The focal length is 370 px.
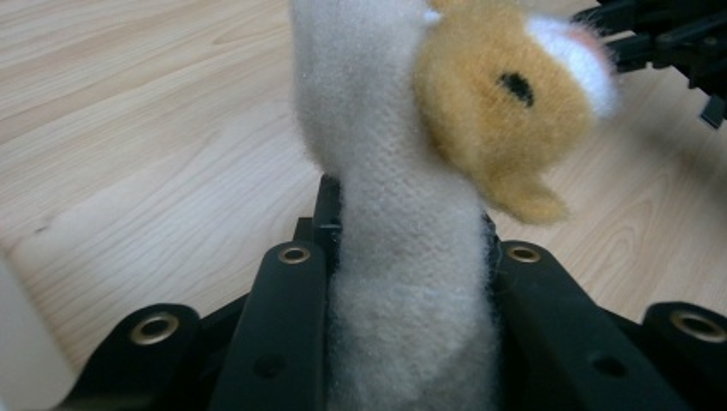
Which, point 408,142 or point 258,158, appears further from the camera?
point 258,158

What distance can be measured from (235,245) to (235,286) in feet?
0.076

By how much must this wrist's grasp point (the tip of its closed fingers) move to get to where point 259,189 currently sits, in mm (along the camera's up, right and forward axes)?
(5, -68, 119)

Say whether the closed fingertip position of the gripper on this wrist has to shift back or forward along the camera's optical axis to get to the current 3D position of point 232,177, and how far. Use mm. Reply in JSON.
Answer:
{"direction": "forward", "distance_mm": 118}

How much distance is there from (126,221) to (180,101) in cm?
8.5

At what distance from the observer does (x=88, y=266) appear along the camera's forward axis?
188 mm

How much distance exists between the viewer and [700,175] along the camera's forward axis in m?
0.321

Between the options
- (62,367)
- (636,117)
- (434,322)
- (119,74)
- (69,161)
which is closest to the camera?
(434,322)

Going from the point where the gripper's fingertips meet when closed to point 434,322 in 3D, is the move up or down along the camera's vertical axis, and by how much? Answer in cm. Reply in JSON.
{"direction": "down", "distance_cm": 2.7}

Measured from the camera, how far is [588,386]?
4.8 centimetres

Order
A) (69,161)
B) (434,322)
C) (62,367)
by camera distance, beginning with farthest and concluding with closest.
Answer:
(69,161) → (62,367) → (434,322)

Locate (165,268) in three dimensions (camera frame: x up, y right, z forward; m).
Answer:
(-0.033, -0.105, 0.196)

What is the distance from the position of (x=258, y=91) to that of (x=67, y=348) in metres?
0.179

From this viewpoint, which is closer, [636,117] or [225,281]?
[225,281]

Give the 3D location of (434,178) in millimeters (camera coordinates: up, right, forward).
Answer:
(5, 14, 73)

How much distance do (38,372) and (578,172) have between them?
1.149 feet

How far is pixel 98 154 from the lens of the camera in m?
0.212

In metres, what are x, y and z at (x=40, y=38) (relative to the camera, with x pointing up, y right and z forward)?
(0.105, -0.203, 0.232)

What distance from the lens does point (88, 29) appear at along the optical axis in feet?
0.796

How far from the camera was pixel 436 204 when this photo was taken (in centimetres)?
7.3

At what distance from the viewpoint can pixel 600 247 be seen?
10.50 inches

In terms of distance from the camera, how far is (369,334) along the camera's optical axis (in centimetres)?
7.1

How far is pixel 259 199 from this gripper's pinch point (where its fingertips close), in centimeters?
13.4

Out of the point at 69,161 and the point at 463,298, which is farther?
the point at 69,161

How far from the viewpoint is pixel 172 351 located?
56 mm

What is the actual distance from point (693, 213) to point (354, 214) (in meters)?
0.350

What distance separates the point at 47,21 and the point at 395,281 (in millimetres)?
298
